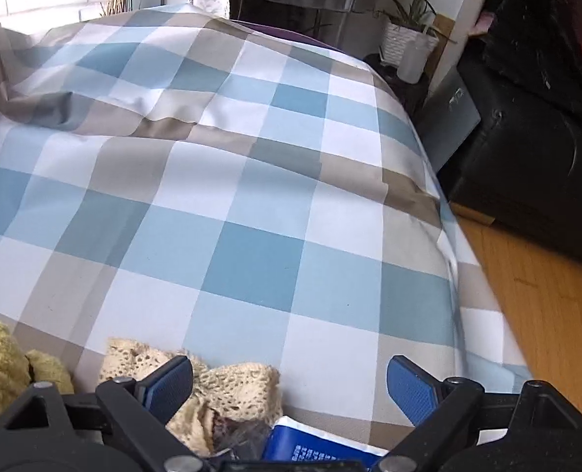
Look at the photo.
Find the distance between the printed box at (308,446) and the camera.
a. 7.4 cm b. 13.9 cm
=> b
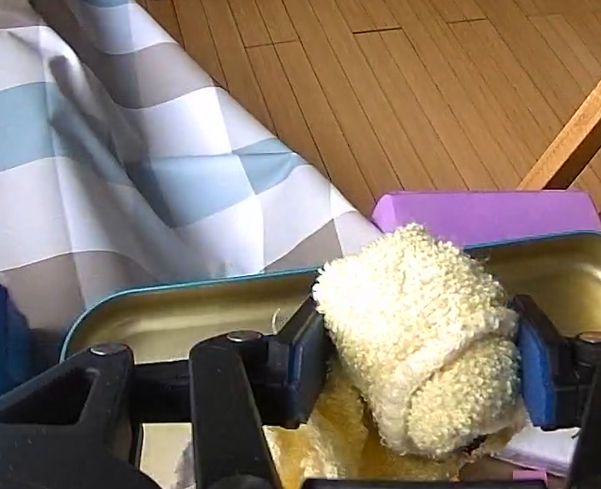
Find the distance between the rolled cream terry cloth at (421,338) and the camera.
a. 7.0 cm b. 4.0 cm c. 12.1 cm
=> c
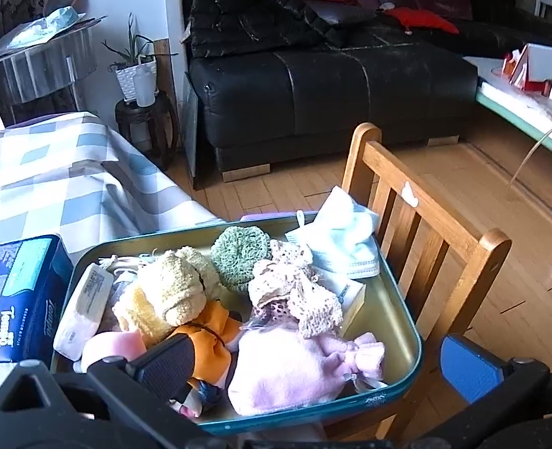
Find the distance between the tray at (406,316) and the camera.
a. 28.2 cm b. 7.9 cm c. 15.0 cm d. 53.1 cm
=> a
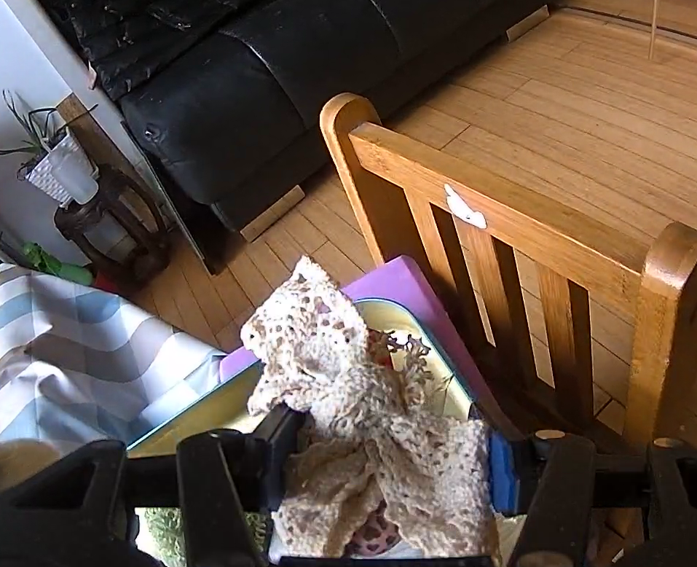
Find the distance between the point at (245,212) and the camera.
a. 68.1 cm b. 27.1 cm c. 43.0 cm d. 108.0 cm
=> d
